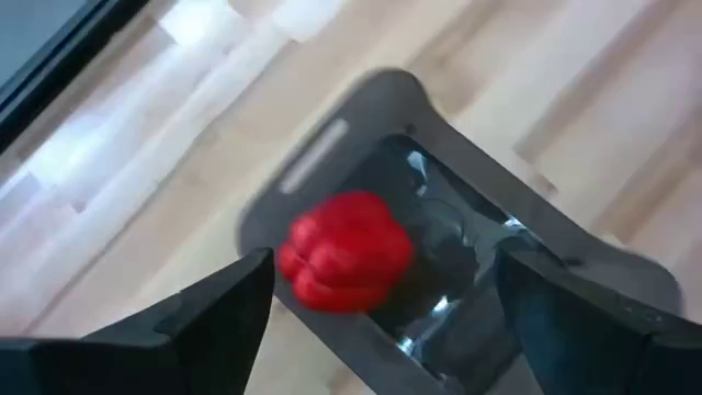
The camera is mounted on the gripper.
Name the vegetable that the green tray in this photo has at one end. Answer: The tray is dark grey, not green; it looks like a bell pepper.
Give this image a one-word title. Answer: Pepper
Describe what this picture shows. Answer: A shiny red object resembling a bell pepper sits at one end of a dark grey tray on a light wooden surface, with black gripper fingers reaching in from below.
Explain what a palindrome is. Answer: A palindrome is a word or phrase that reads the same forwards and backwards, such as "level".
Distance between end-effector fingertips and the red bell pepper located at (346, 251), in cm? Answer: 8 cm
